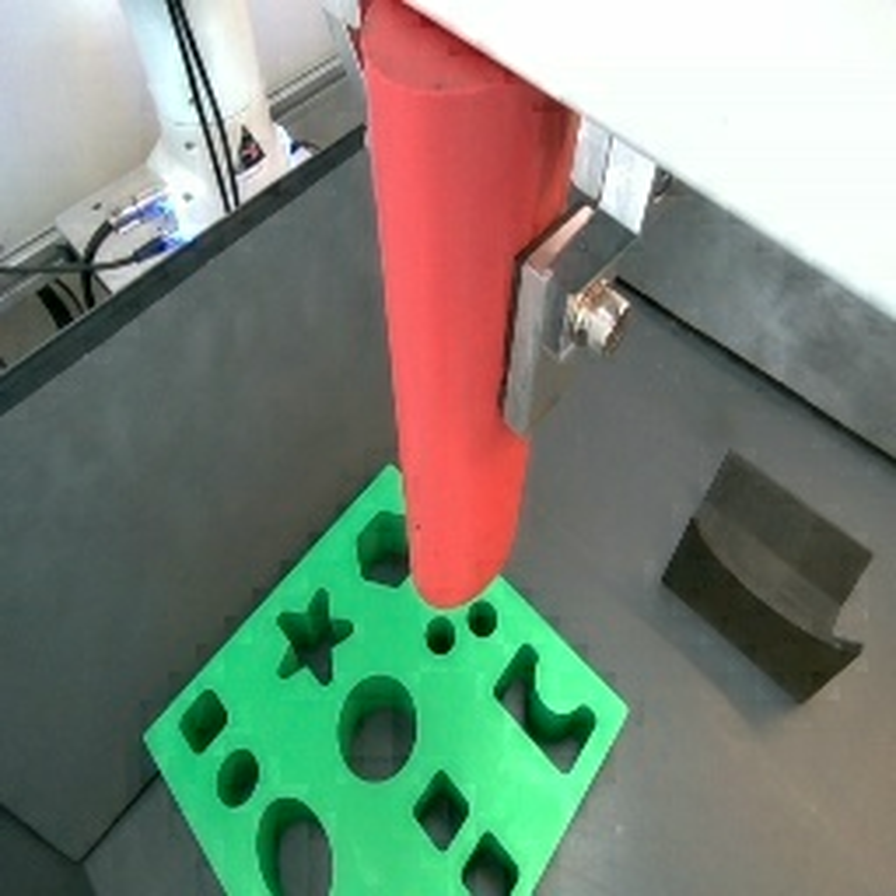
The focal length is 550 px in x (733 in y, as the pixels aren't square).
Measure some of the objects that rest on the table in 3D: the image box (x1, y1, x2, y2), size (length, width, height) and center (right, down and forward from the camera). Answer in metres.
- black curved block: [662, 455, 872, 700], [0.118, 0.112, 0.065], [0.257, 0.068, 0.436] m

